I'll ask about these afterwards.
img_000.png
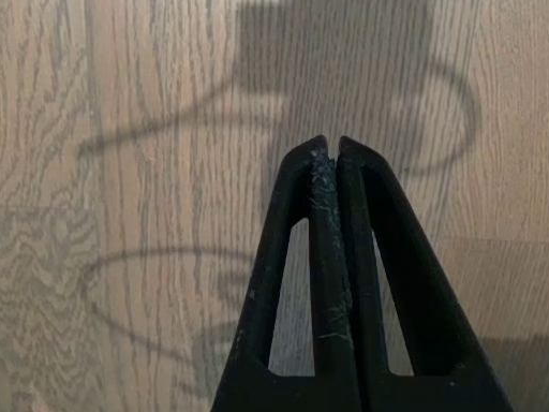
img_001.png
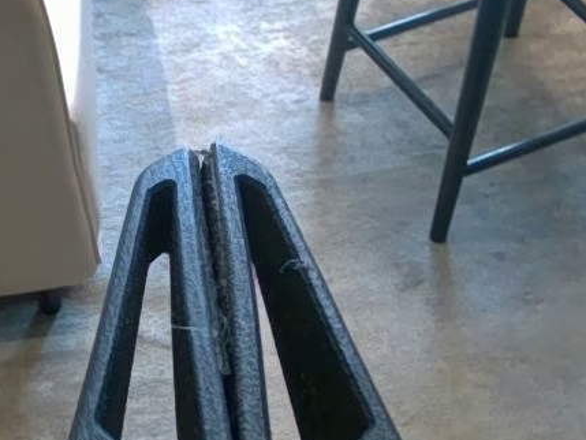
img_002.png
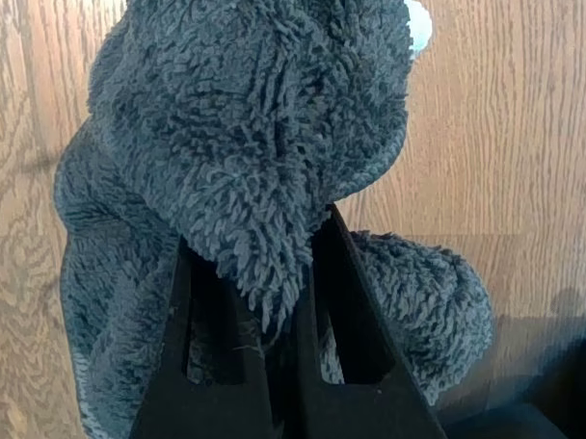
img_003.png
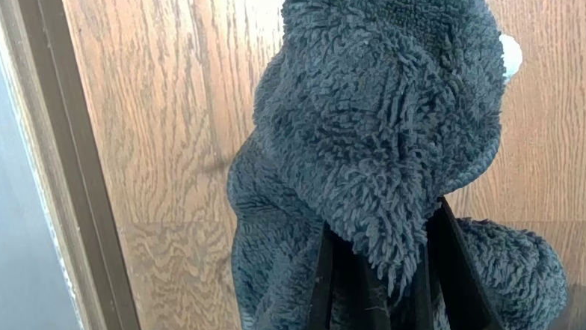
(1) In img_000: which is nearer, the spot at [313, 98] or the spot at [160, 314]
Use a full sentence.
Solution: Between the spot at [313, 98] and the spot at [160, 314], the one that comes first in depth is the spot at [313, 98].
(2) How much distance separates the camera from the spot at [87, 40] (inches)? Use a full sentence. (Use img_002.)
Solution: Relative to the camera, the spot at [87, 40] sits at a depth of 17.3 inches.
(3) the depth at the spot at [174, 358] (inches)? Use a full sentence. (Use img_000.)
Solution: The camera sees the spot at [174, 358] at a depth of 22.5 inches.
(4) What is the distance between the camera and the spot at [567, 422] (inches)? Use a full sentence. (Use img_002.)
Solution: The distance from the camera to the spot at [567, 422] is 23.1 inches.
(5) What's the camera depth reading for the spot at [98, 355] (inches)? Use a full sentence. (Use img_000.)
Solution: The distance between the lens and the spot at [98, 355] is 22.5 inches.
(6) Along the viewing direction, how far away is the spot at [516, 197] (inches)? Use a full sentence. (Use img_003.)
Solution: Along the camera's viewing axis, the spot at [516, 197] is 19.0 inches out.
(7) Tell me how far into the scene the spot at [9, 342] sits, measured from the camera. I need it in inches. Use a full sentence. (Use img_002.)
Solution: The z-distance from the camera to the spot at [9, 342] is 20.9 inches.
